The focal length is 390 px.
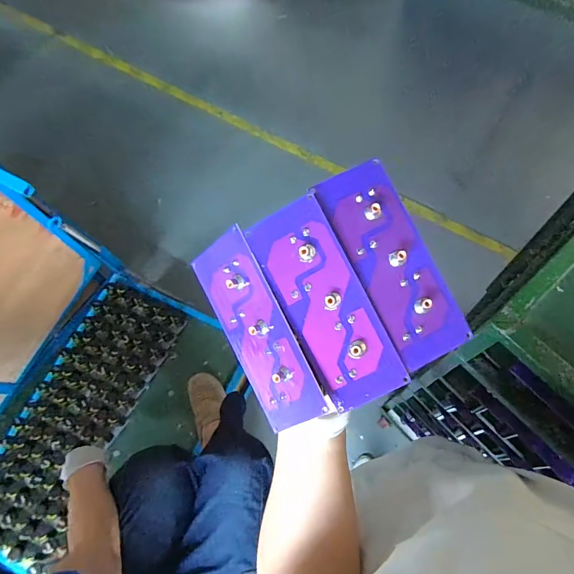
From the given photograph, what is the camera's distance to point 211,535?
0.660 metres

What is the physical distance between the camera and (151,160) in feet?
6.423

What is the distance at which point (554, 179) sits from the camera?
1.974 meters

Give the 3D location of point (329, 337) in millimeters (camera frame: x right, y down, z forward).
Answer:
(30, 35, 254)

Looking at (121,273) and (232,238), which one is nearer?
(232,238)

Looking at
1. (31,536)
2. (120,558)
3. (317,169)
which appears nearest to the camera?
(120,558)

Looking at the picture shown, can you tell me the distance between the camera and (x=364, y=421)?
4.181 feet

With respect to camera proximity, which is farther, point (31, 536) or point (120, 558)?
point (31, 536)

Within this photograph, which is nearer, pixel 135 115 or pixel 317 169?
pixel 317 169

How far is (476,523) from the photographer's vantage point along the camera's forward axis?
21.3cm

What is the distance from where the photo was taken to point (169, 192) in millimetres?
1902

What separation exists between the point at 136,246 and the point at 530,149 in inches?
84.89

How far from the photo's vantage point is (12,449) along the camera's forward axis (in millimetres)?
1175

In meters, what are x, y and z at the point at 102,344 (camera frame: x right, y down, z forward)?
(-0.560, 0.190, 1.273)

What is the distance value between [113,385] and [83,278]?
1.079 ft

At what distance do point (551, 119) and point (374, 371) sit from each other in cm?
239.1

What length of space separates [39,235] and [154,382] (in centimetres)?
50.1

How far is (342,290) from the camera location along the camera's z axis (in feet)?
0.826

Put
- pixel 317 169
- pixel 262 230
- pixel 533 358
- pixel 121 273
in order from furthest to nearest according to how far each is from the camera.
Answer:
pixel 317 169
pixel 121 273
pixel 533 358
pixel 262 230

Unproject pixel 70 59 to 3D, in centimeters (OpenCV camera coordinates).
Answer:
(-106.7, -112.6, 223.4)

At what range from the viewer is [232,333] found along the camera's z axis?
28.3 cm

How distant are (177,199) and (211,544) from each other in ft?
5.023

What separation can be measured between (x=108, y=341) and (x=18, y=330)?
0.822ft
